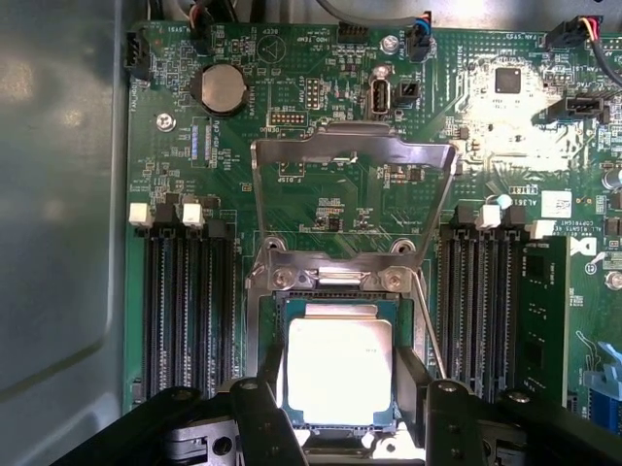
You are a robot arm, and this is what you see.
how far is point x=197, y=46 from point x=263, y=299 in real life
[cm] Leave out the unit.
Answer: 11.0
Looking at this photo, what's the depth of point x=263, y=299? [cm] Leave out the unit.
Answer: 16.3
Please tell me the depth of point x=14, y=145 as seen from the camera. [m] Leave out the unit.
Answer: 0.104
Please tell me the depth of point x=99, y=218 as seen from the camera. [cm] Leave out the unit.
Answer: 15.0
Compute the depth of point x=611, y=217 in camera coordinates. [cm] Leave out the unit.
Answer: 16.6
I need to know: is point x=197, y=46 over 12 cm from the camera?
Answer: Yes
